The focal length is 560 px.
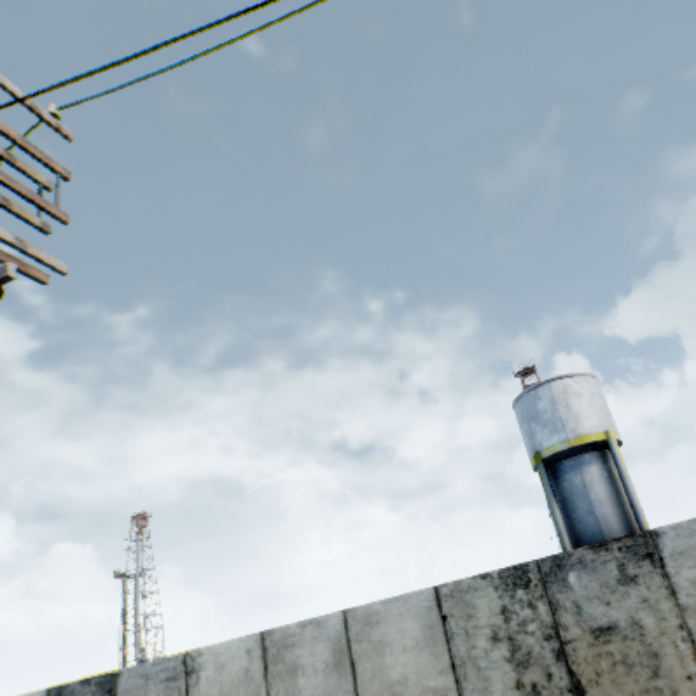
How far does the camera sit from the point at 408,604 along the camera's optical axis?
6.31m

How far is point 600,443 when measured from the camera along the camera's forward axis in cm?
2242

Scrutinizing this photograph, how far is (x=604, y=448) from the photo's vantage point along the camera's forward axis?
22.6 m

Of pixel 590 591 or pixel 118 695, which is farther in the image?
pixel 118 695

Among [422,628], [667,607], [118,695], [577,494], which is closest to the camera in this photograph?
[667,607]

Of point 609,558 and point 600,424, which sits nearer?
point 609,558

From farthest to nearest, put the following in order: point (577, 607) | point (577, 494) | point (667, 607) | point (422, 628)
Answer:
point (577, 494) > point (422, 628) > point (577, 607) > point (667, 607)

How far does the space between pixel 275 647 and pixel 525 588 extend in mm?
3272

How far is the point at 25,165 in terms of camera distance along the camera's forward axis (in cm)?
670

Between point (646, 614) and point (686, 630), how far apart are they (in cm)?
38

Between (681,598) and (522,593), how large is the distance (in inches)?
63.1

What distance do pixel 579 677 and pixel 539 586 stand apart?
0.96 meters

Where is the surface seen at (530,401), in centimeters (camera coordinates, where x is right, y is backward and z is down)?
(835, -2434, 251)

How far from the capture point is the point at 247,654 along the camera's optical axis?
276 inches

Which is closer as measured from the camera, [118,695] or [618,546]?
[618,546]

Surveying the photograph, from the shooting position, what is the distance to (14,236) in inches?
228

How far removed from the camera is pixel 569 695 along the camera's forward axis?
17.0 feet

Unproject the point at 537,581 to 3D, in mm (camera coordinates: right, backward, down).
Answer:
(2112, -5756, 2598)

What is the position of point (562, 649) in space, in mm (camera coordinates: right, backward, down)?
(2265, -5381, 3189)

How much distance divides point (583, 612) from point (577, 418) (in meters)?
19.0

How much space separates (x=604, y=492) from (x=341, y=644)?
18716 mm

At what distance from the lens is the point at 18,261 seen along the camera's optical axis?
238 inches

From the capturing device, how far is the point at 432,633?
6051mm
